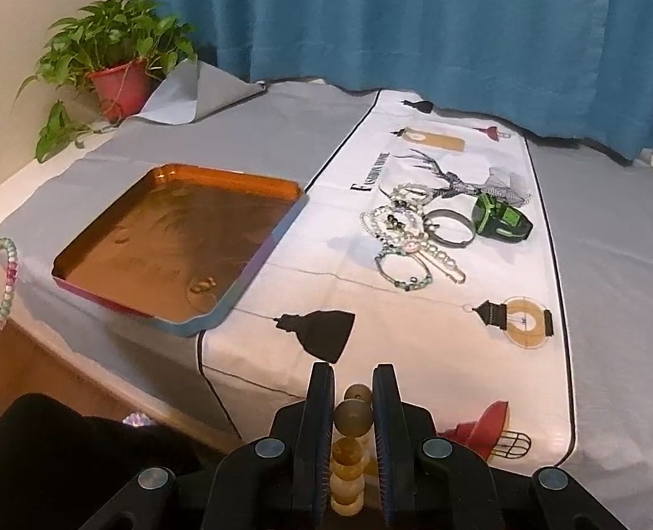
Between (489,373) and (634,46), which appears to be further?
(634,46)

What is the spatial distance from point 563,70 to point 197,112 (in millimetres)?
705

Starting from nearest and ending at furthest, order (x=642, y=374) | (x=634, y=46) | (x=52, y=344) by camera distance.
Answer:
(x=642, y=374) → (x=634, y=46) → (x=52, y=344)

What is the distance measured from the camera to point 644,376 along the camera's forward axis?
0.849ft

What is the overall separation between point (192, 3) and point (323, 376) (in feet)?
3.185

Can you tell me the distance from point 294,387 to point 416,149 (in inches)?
17.70

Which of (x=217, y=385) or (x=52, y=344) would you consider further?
(x=52, y=344)

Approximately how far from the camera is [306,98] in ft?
2.587

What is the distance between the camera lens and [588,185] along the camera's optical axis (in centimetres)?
52.6

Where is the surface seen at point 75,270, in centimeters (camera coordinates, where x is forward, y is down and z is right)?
(39.2, 0.5, -30.6)

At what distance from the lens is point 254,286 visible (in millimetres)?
364

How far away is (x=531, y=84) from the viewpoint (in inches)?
22.72

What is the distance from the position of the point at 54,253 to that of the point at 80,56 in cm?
49.6

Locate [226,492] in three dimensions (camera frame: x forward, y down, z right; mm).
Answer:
(61, 42, -19)

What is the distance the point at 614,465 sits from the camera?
0.700 feet

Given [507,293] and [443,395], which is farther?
[507,293]

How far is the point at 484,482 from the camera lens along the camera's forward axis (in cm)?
6.0

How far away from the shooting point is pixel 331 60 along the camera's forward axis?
2.518 ft

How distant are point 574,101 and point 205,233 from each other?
26.00 inches

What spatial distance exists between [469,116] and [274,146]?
16.59 inches

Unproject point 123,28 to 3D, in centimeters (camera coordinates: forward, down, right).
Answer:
(61.7, -50.4, -44.2)

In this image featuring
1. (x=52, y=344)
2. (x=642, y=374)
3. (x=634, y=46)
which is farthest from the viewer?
(x=52, y=344)

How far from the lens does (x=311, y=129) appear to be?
65.4 cm
